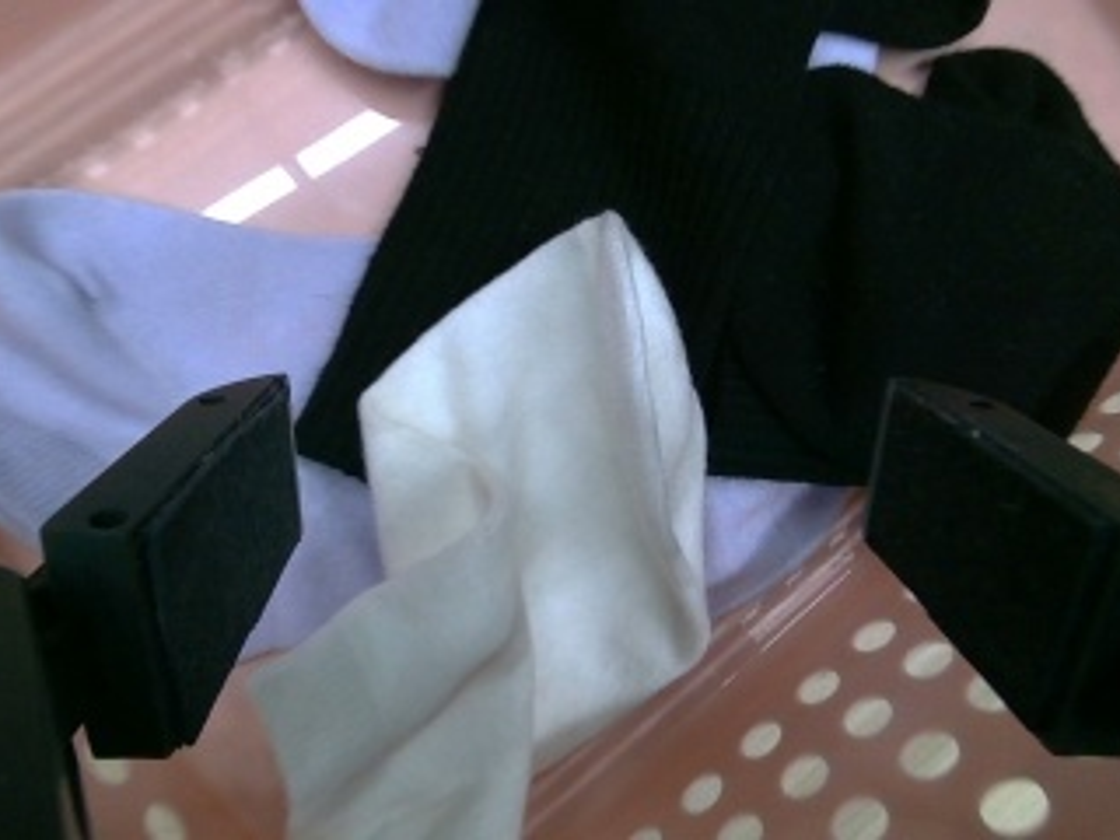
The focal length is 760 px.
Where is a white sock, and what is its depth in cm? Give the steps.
Pixel: (547, 474)
Edge pixels: (362, 434), (632, 709)
Size in pixels = √((632 - 362)² + (709 - 434)²) = 385 px
Real size ≈ 7.0 cm
Depth = focal length × real size / size in pixels = 760 × 7.0 / 385 = 13.8 cm
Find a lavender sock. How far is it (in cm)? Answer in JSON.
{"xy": [110, 316], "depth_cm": 14.5}
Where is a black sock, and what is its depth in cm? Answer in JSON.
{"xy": [771, 225], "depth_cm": 14.5}
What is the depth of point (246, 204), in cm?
15.4
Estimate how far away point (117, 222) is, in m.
0.147
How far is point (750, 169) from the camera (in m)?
0.143
